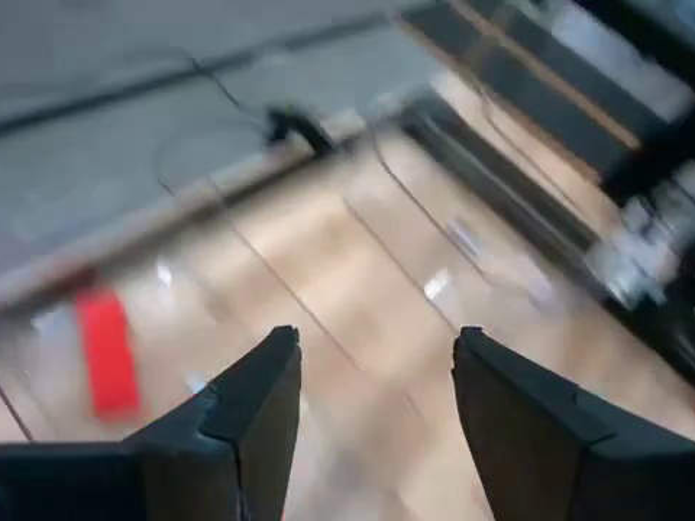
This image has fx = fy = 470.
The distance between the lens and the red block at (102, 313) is 34.2cm.
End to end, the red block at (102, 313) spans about 9.6cm.
